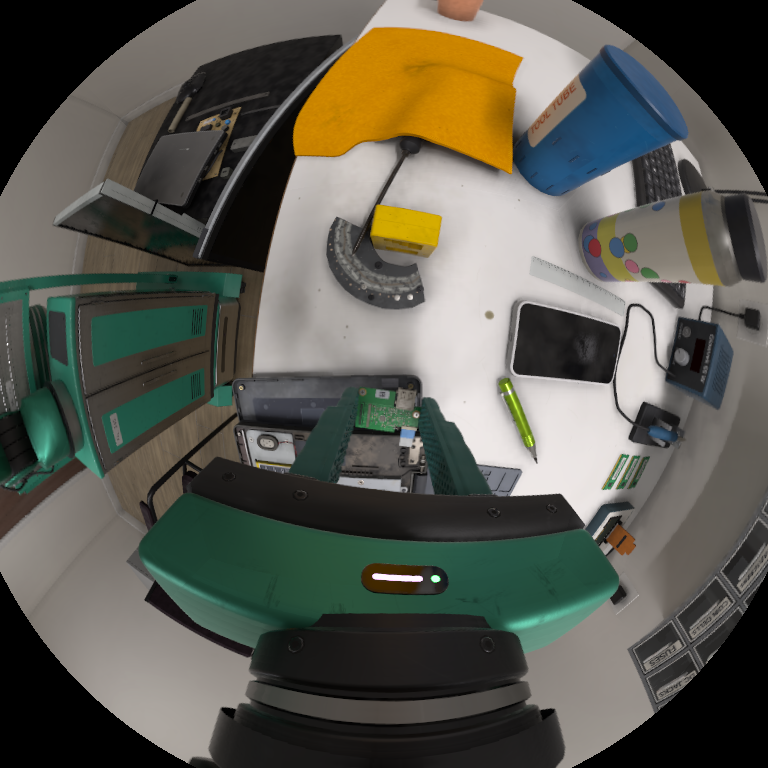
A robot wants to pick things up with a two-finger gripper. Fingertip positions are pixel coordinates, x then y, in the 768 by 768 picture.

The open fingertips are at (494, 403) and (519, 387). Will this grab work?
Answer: Yes

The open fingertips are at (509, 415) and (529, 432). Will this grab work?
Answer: No

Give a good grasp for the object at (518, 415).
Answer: [[505, 433], [533, 414]]

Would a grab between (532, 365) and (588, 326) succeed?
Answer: No

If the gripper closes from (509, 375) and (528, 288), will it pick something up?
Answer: No

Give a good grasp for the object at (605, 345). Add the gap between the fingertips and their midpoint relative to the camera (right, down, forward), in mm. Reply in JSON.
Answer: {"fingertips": [[562, 386], [575, 305]], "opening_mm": 90, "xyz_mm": [200, -41, 225]}

